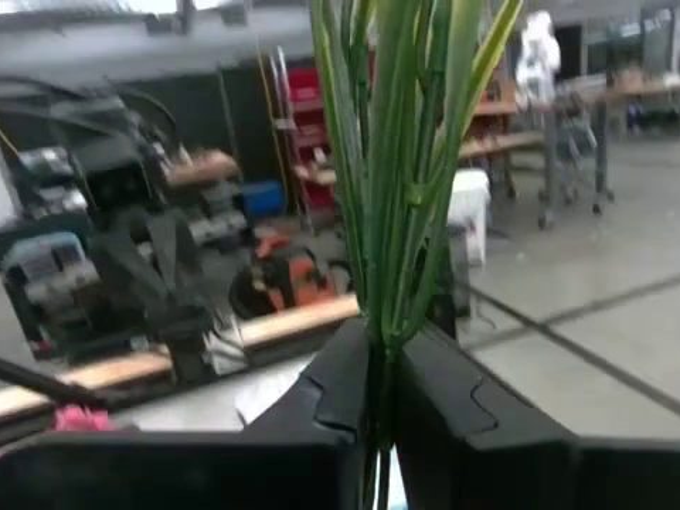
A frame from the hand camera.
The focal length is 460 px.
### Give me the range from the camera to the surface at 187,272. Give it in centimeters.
Roughly 35.8 cm from the viewpoint.

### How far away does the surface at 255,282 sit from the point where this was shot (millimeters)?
I'd say 2212 mm.

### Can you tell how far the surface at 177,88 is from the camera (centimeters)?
Roughly 415.5 cm.

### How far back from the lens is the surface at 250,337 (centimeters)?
It's 80.7 cm away.

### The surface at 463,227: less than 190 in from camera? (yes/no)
yes

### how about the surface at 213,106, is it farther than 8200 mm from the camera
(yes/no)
no

